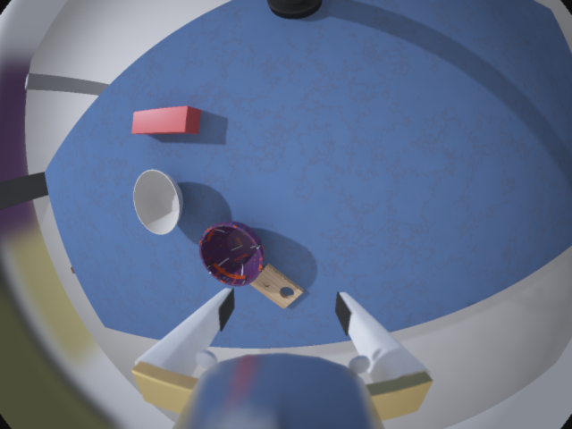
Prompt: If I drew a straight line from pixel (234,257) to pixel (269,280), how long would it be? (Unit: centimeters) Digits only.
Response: 7.2

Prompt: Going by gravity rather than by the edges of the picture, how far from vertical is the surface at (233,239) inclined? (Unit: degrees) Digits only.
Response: 90

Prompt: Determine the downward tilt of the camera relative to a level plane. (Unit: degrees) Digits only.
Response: 72

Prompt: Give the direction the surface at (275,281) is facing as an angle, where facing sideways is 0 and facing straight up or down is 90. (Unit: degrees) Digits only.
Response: 90

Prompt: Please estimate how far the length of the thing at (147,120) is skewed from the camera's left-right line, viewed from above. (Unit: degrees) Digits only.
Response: 7

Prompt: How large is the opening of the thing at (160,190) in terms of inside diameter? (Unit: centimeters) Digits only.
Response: 10.9

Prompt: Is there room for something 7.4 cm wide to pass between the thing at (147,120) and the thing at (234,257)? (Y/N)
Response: Y

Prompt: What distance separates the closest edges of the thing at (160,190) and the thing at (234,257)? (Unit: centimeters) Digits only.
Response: 5.1

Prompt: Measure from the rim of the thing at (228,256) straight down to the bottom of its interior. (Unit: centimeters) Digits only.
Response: 5.2

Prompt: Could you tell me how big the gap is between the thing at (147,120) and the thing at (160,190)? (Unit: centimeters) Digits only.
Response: 6.2

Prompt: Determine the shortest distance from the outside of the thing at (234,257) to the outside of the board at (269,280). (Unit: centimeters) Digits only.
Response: 1.7

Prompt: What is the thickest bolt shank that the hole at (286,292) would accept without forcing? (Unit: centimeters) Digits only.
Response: 2.7

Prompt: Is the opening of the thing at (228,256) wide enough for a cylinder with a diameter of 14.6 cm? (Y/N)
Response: N

